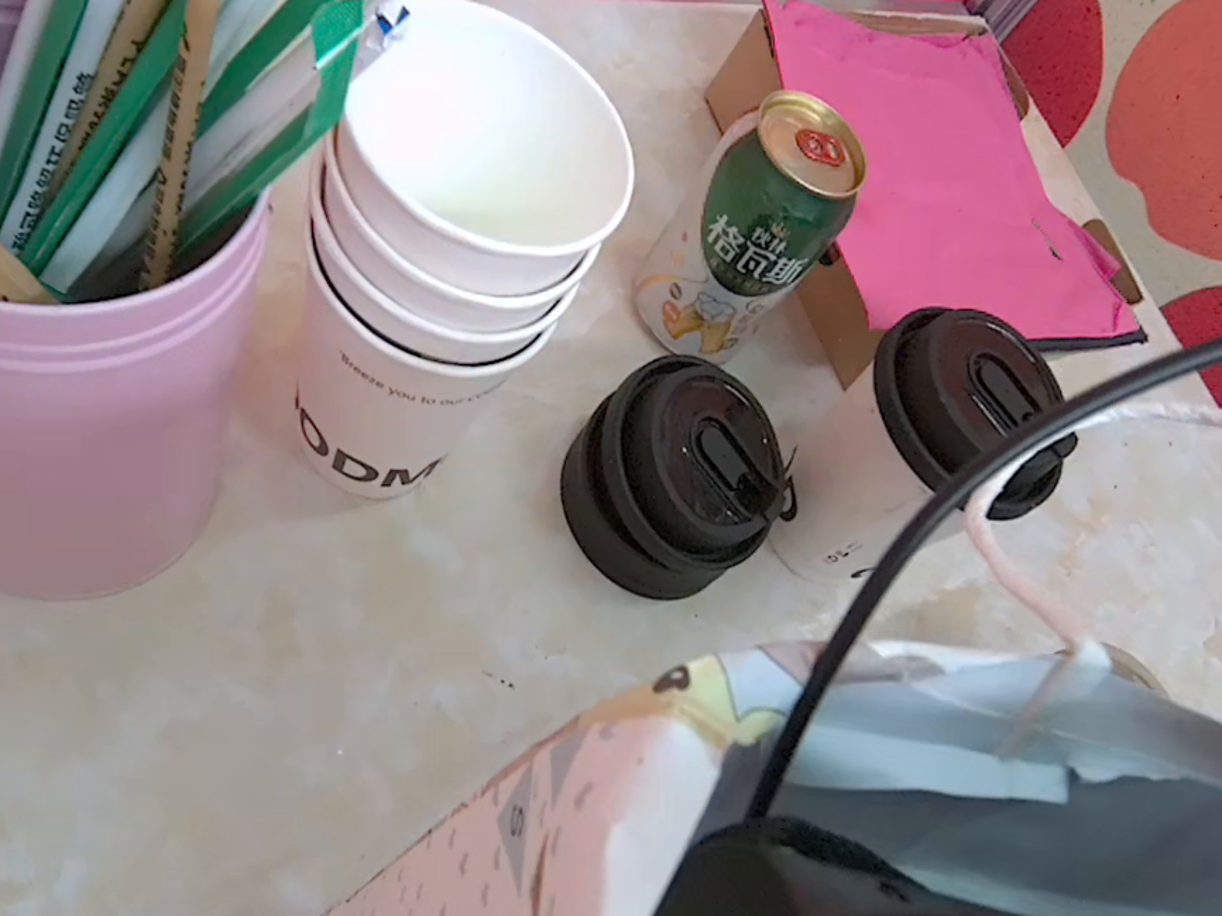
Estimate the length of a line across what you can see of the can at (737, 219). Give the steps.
Real span ≈ 5.9 cm
Edge pixels: (698, 192), (809, 269)
Span in pixels = √((809 - 698)² + (269 - 192)²) = 135 px
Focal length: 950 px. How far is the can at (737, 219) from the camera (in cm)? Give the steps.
Distance = focal length × real span / span in pixels = 950 × 5.9 / 135 = 41.5 cm
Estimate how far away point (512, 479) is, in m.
0.423
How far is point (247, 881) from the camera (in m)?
0.321
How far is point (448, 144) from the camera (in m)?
0.289
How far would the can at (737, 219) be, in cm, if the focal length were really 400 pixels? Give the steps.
Distance = focal length × real span / span in pixels = 400 × 5.9 / 135 = 17.5 cm
